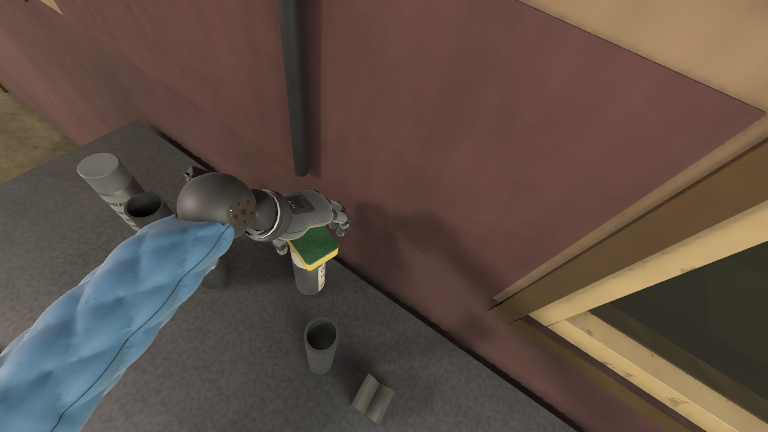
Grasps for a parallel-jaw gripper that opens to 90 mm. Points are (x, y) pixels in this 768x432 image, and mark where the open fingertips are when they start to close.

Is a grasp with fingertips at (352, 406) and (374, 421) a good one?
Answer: No

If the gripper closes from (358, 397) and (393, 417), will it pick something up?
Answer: No

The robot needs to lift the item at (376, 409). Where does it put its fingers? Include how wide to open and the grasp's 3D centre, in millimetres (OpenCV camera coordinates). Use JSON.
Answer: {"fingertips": [[354, 386], [388, 411]], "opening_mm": 81, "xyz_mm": [-25, 360, 585]}

